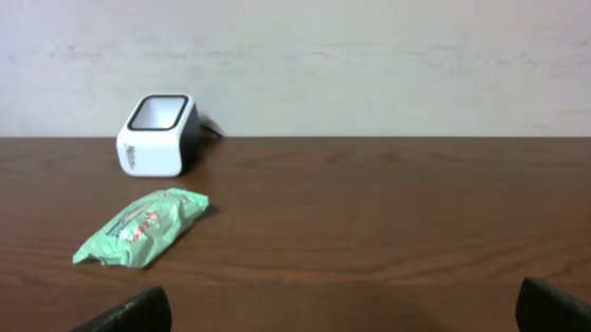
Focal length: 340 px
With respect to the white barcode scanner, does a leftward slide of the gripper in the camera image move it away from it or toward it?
toward it
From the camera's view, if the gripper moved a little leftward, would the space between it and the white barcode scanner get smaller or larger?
smaller
